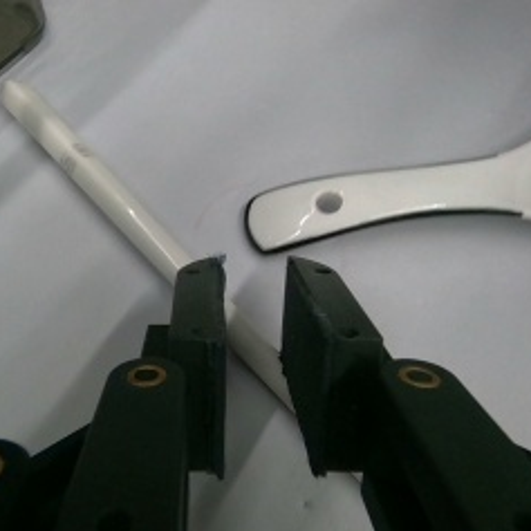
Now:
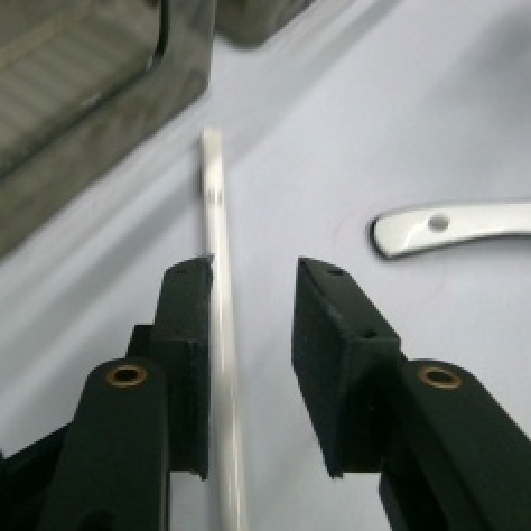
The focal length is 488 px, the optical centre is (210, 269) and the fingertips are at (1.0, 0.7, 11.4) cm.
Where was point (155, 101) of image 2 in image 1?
out of view
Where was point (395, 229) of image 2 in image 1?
[274, 214]
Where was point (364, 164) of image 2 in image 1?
[246, 123]
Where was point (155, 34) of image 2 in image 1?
out of view
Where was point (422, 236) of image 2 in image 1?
[307, 222]
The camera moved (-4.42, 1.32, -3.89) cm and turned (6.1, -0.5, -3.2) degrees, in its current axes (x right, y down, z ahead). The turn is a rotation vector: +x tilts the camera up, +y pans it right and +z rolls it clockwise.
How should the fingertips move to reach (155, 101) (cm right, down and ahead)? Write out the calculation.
In image 1: out of view, so can't triangulate
Depth ≈ 16.8 cm
Right of the camera = (x - centre x) · depth / focal length = (155 - 210) · 16.8 / 488 = -1.9 cm
Down from the camera = (y - centre y) · depth / focal length = (101 - 269) · 16.8 / 488 = -5.8 cm
Offset = (right, down, depth) - fingertips = (-1.9, -5.8, 16.8) - (1.0, 0.7, 11.4) = (-2.9, -6.5, 5.4) cm
Would closing now pinch that exact spot? no
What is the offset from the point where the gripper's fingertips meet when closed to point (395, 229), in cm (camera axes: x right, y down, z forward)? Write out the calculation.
In image 1: (274, 214)
Lens distortion: small
Without the rotation = (274, 214) rotated by (-6.1, 0.5, 3.2) degrees = (279, 270)
Shift in x = 279 - 395 = -116 px
Pixels from centre = 279 - 210 = 69 px
Depth = (focal length · move right - pixels from centre · move ahead) / shift = (488 · (-4.42) - 69 · (-3.89)) / (-116) = (-2156.96 - (-268.41)) / (-116) = -1888.55 / (-116) = 16.3 cm
Right of the camera = (x - centre x) · depth / focal length = (395 - 210) · 16.3 / 488 = 6.2 cm
Down from the camera = (y - centre y) · depth / focal length = (229 - 269) · 16.3 / 488 = -1.3 cm
Offset = (right, down, depth) - fingertips = (6.2, -1.3, 16.3) - (1.0, 0.7, 11.4) = (5.2, -2.0, 4.9) cm
Would closing now pinch that exact spot? no
